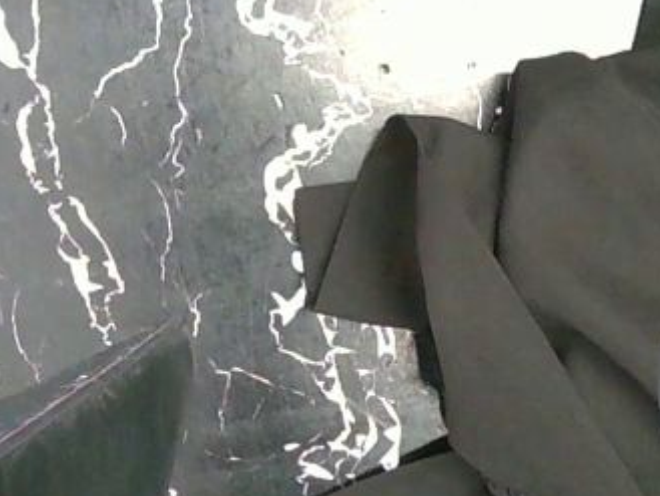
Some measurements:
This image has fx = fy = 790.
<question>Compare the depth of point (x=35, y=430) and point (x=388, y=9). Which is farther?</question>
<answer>point (x=388, y=9)</answer>
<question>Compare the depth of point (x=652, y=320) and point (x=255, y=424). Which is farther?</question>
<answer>point (x=255, y=424)</answer>
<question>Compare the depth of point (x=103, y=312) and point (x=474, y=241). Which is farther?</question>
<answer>point (x=103, y=312)</answer>
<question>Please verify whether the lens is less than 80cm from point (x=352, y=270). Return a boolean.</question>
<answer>true</answer>
